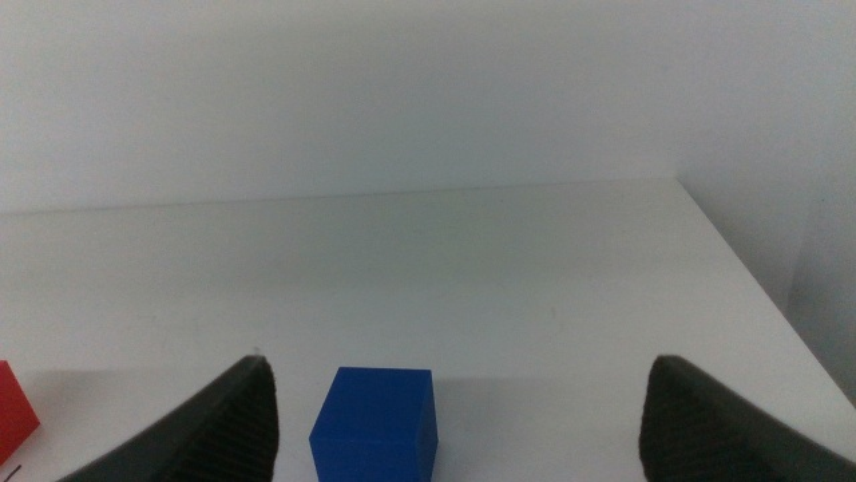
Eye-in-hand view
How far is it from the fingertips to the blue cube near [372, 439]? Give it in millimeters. Around 168 millimeters to the blue cube near [372, 439].
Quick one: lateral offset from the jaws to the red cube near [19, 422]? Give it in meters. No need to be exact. 0.24 meters to the left, roughly.
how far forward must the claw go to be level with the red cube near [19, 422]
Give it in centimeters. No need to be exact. 19 centimeters.
